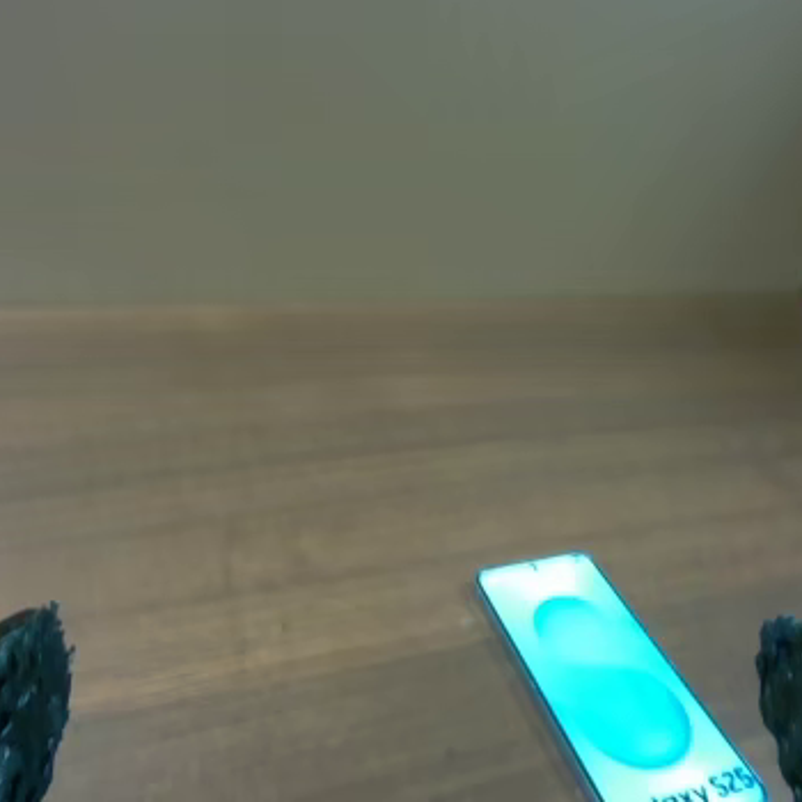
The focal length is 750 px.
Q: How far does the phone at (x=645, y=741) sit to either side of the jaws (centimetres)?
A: I'd say 9.0 centimetres right.
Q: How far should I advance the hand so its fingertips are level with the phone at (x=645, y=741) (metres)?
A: 0.142 metres more.
